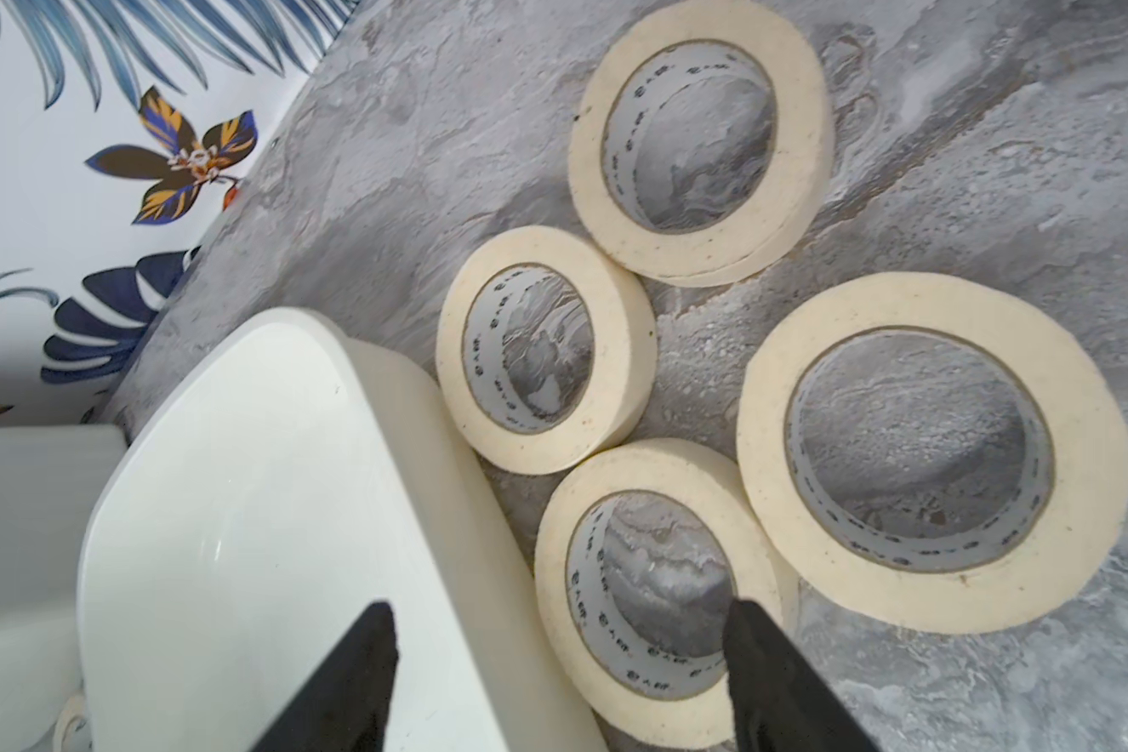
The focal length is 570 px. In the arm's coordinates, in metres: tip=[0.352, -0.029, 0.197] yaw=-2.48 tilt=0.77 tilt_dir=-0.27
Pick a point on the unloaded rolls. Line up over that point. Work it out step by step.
Unloaded rolls: pixel (931, 452)
Where the gripper would land: (761, 498)
Gap right in the picture ≈ 0.059 m
Gap up in the picture ≈ 0.017 m
Picture right, in the arm's axes = (cos(yaw), sin(yaw)) = (cos(-2.48), sin(-2.48)) = (-0.789, -0.614)
Picture up, in the arm's axes = (-sin(yaw), cos(yaw)) = (0.614, -0.789)
Move = gap right * picture right + gap up * picture up = 0.059 * (-0.789, -0.614) + 0.017 * (0.614, -0.789) = (-0.036, -0.050) m
New position = tip + move = (0.352, -0.029) + (-0.036, -0.050) = (0.316, -0.079) m
Distance to move = sqrt((-0.036)^2 + (-0.050)^2) = 0.062 m
Lined up before moving (within 0.02 m)? 0.062 >= 0.02, so no
